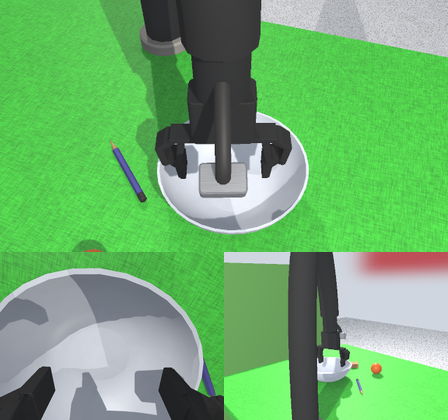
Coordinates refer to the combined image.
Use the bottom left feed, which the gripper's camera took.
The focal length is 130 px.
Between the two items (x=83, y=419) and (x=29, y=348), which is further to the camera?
(x=83, y=419)

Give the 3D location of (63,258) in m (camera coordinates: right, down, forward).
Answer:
(-0.045, -0.071, 0.114)

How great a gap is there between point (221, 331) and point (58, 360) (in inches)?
7.64

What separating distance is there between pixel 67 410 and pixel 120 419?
0.213 feet

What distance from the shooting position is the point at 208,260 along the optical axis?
11.8cm

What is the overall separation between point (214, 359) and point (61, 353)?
0.19m

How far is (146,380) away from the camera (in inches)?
5.93

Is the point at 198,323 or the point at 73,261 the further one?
the point at 198,323

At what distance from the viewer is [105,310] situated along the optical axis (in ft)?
0.40

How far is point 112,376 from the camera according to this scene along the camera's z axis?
0.16 meters

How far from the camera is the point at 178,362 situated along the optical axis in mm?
119

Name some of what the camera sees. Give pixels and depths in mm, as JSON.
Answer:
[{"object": "pencil", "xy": [207, 380], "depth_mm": 163}, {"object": "bowl", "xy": [97, 343], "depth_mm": 144}]

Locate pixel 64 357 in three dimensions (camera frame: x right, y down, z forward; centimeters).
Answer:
(-5.6, 2.6, 14.9)

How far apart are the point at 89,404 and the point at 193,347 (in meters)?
0.14

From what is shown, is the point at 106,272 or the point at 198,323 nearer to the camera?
the point at 106,272

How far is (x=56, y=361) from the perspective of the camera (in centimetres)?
14.8

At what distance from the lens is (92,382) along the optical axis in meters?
0.16

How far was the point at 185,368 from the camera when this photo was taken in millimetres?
115
